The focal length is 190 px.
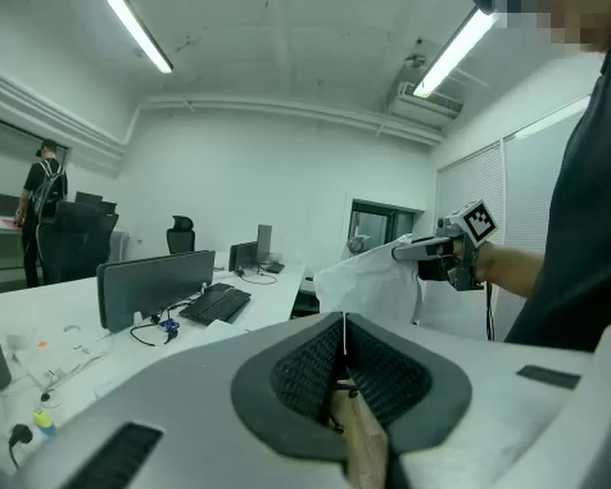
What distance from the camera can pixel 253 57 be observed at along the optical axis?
6.552 feet

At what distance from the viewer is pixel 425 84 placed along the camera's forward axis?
4.193 ft

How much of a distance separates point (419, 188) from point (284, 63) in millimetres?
2727

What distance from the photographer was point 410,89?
1.71 metres

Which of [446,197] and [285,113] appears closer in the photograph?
[446,197]

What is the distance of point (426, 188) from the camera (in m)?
2.57

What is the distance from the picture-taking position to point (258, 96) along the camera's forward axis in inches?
90.28

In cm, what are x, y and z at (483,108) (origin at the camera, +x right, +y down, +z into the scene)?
(200.5, -155.6, 131.7)

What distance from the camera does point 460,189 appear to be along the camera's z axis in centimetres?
184.4

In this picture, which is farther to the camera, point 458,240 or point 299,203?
point 299,203

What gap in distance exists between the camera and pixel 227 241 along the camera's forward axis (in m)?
2.79

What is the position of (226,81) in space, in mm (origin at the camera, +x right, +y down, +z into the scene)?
(-1418, -2574, 2500)

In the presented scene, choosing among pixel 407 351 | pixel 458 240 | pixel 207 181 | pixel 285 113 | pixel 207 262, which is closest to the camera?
pixel 407 351

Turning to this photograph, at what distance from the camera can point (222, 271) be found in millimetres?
1753

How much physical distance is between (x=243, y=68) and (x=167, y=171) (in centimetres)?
197.1

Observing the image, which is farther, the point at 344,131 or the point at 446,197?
the point at 344,131

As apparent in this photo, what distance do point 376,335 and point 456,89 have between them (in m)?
3.25

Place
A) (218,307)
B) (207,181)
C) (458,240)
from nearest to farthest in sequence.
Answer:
1. (458,240)
2. (218,307)
3. (207,181)

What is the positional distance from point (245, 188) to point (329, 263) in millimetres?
1605

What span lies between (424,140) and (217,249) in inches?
136.97

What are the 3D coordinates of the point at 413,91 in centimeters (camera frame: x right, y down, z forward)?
(107.5, -159.0, 143.5)

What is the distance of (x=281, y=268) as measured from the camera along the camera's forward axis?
7.360 ft

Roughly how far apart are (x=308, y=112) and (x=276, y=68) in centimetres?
85.1
